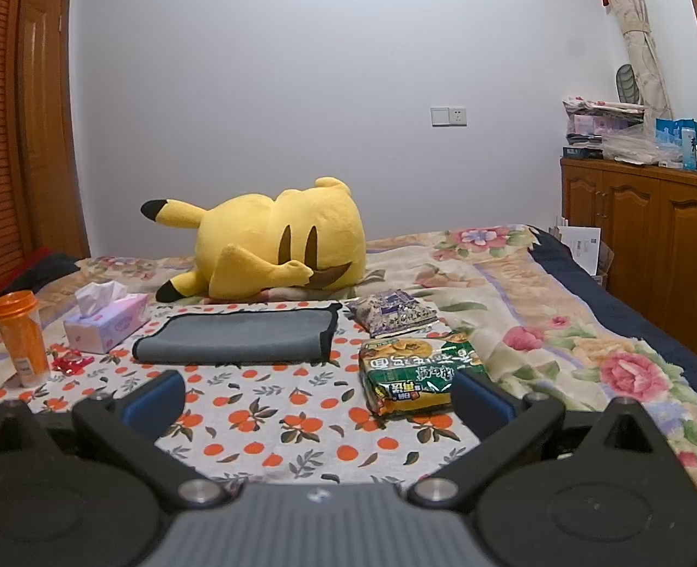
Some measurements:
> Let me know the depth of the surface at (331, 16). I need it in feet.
5 ft.
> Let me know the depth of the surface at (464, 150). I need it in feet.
6 ft.
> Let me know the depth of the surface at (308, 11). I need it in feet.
5 ft.
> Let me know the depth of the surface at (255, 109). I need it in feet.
6 ft.
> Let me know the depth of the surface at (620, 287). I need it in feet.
5 ft.
